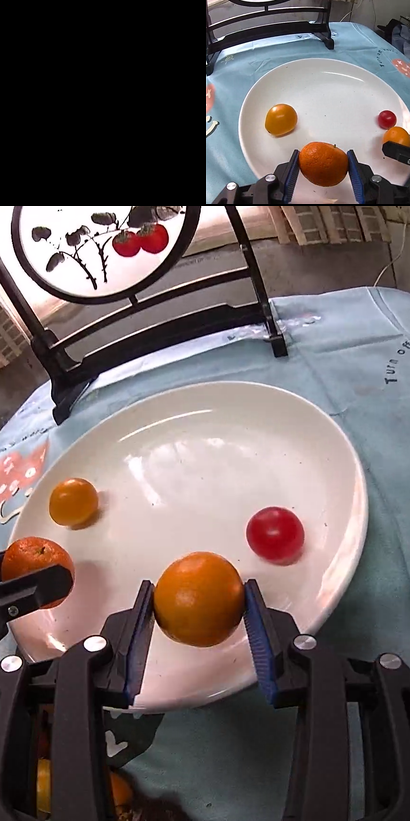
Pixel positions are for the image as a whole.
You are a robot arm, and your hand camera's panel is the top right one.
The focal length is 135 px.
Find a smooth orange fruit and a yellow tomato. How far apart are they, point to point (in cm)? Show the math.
Smooth orange fruit: pixel (397, 136), depth ~ 14.3 cm
Yellow tomato: pixel (281, 120), depth ~ 14.9 cm
Gap in the image plane ~ 13.9 cm
Depth gap = 14.9 - 14.3 = 0.6 cm
Straight-line distance = sqrt(gap in the image plane**2 + depth gap**2) = sqrt(13.9**2 + 0.6**2) = 13.9 cm
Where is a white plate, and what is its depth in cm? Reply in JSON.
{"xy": [336, 84], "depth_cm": 24.4}
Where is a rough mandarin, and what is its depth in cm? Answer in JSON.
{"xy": [323, 164], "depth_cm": 10.0}
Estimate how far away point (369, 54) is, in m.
0.345
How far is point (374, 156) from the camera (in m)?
0.173
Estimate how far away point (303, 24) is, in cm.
32.1
